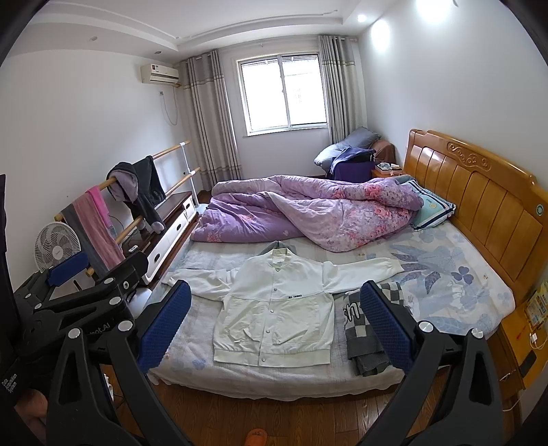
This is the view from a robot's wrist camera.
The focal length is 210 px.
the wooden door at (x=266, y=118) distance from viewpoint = No wooden door visible
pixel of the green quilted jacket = Not in this picture
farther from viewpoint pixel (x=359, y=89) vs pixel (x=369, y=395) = Pixel (x=359, y=89)
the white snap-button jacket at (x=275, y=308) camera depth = 0.82 m
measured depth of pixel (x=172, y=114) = 2.68 m
